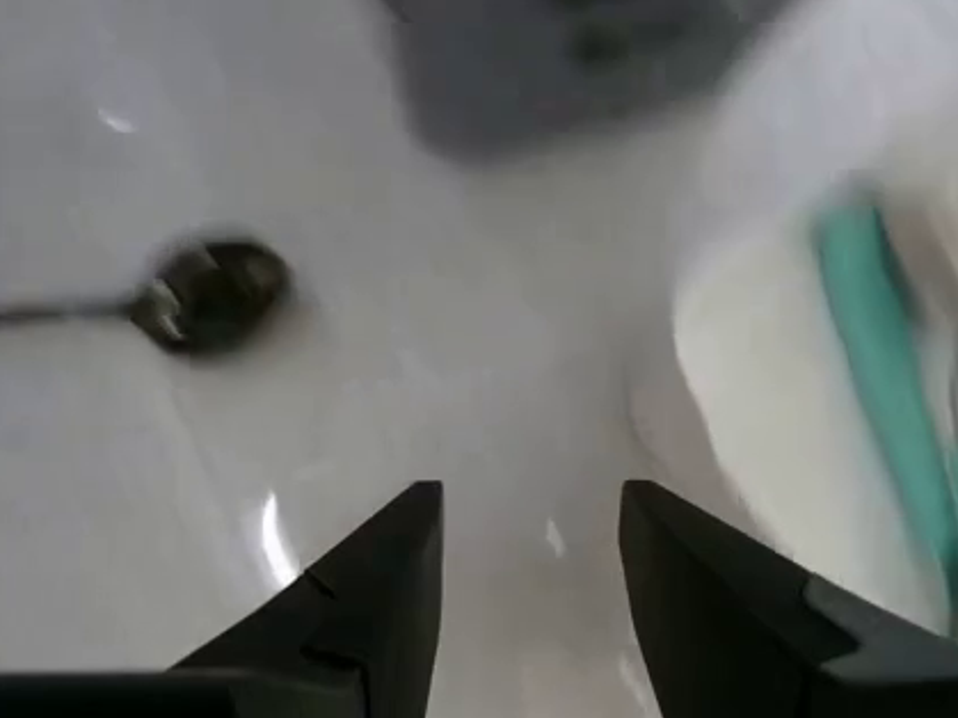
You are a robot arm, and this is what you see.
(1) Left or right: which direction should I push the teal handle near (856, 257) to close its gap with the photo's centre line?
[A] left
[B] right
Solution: [A] left
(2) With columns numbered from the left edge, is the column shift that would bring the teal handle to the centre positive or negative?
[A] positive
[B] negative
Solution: [B] negative
